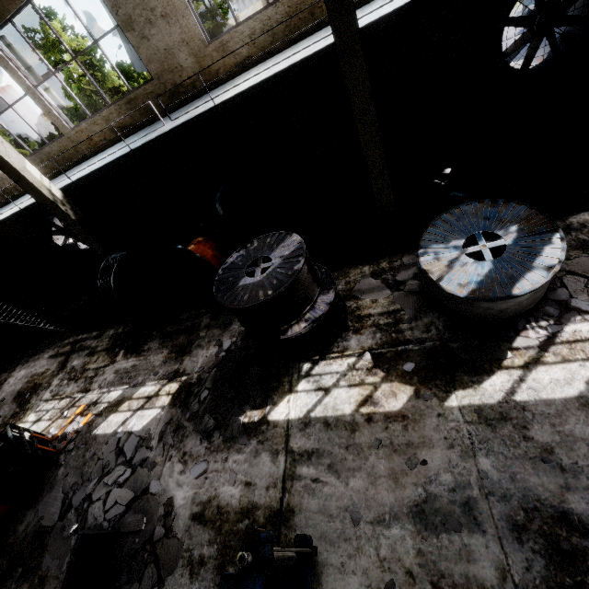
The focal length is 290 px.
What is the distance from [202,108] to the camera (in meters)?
7.41

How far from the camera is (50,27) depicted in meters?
8.04

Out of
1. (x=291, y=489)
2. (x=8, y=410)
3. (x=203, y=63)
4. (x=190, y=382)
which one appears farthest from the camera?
(x=8, y=410)

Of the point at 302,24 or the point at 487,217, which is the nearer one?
the point at 487,217

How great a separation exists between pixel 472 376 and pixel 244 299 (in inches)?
159

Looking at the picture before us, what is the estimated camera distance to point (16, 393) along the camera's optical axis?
33.7ft

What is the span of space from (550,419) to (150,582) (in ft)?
21.4

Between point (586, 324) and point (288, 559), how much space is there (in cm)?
540

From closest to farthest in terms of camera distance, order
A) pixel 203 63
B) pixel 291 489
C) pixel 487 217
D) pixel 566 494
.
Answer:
pixel 566 494 → pixel 291 489 → pixel 487 217 → pixel 203 63

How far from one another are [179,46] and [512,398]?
36.5 ft

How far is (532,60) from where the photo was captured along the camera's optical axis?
25.4ft

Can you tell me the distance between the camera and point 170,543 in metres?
4.96

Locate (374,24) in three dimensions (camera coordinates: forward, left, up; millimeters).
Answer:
(5719, -1546, 5245)

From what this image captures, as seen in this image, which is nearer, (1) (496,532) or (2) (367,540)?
(1) (496,532)

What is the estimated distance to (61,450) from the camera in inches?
294

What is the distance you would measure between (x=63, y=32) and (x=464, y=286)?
32.1m

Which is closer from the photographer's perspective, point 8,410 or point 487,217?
point 487,217

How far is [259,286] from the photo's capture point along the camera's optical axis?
18.2 ft

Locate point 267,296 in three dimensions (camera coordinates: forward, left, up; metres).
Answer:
(5.24, 0.48, -0.04)

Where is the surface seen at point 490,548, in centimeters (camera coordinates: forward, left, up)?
(346, -231, -298)

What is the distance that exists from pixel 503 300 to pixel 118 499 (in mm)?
7666

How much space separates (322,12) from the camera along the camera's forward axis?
24.2 feet

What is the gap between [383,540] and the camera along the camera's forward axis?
3.89m
